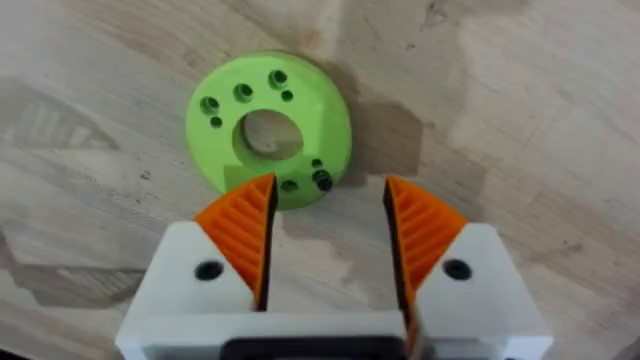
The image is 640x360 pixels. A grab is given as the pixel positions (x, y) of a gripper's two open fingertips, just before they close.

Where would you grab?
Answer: [[253, 181], [292, 40]]

